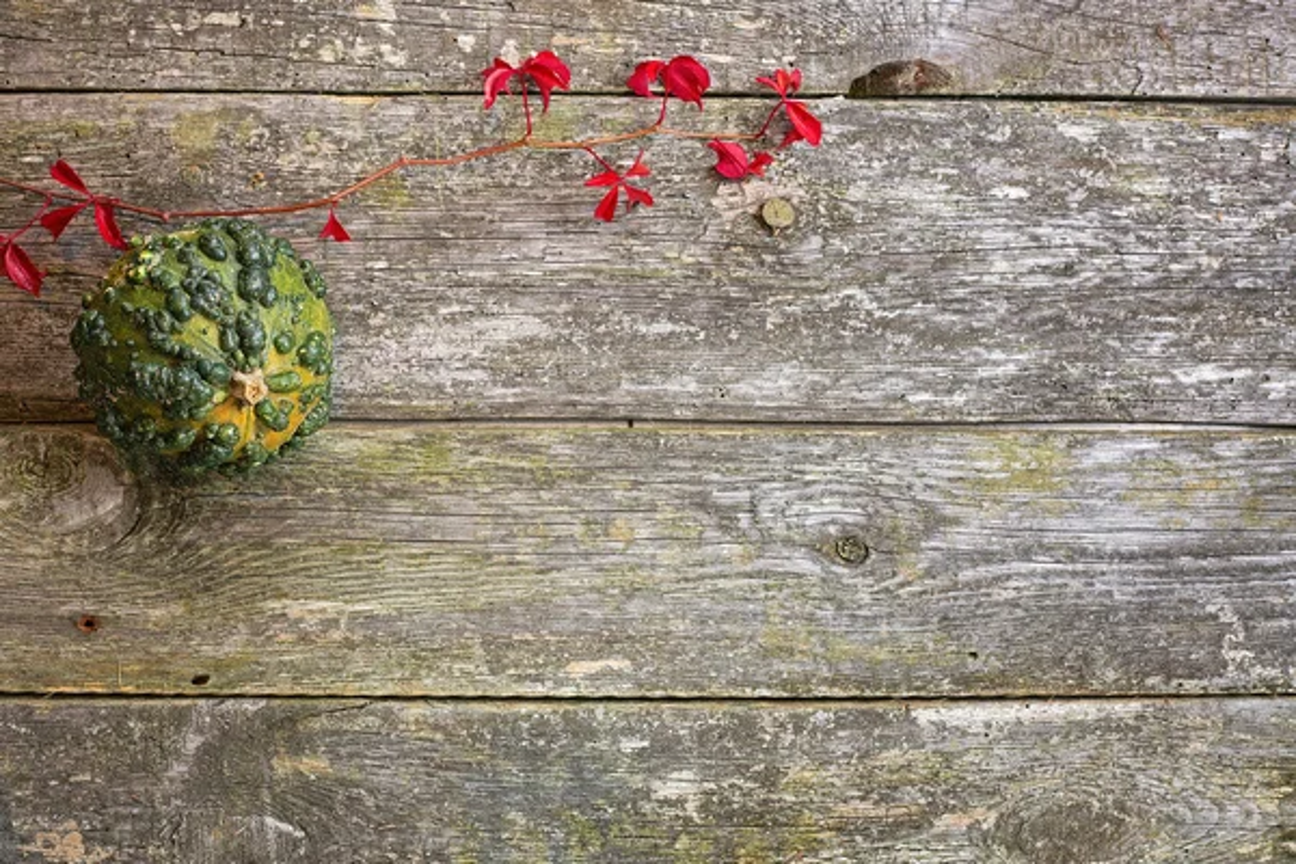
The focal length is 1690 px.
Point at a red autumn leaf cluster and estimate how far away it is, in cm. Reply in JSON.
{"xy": [528, 74], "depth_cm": 81.7}
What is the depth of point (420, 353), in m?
0.839
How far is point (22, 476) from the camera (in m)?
0.827
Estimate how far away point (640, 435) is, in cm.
84.4
